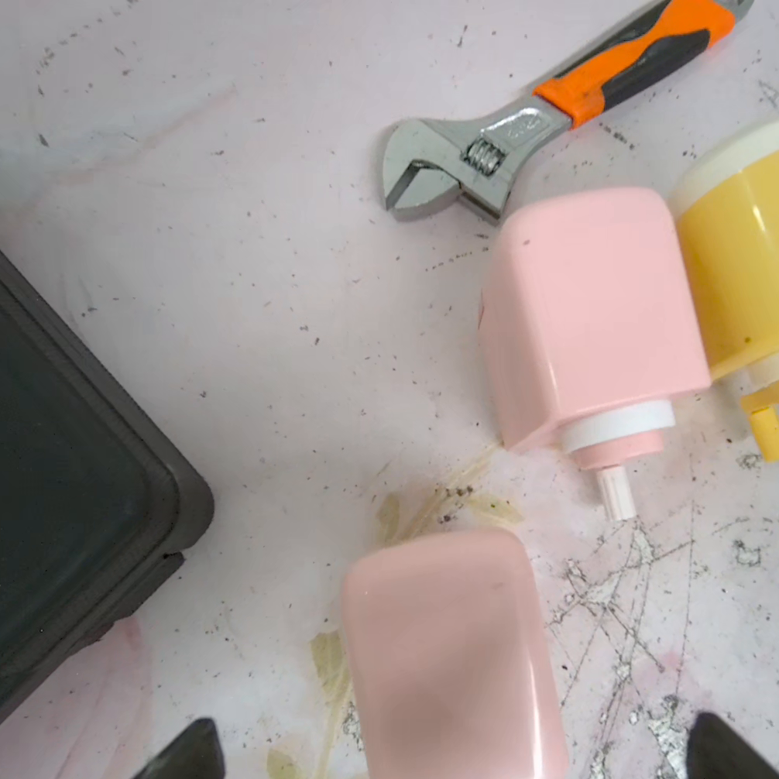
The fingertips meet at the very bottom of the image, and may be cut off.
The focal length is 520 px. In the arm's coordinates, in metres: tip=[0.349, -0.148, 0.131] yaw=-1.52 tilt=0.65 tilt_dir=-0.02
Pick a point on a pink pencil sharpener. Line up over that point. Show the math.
Pink pencil sharpener: at (451, 684)
Spot straight below the gripper: (448, 691)
Offset right in the picture ≈ 0.001 m
Offset up in the picture ≈ 0.001 m
Picture right, in the arm's axes = (cos(yaw), sin(yaw)) = (cos(-1.52), sin(-1.52)) = (0.051, -0.999)
Picture up, in the arm's axes = (-sin(yaw), cos(yaw)) = (0.999, 0.051)
Move = offset right × picture right + offset up × picture up = 0.001 × (0.051, -0.999) + 0.001 × (0.999, 0.051) = (0.001, -0.001) m
New position = tip + move = (0.349, -0.148) + (0.001, -0.001) = (0.350, -0.149) m
Length of the move = √(0.001² + (-0.001)²) = 0.001 m
Lined up to begin with (within 0.02 m)? 0.001 < 0.02, so yes
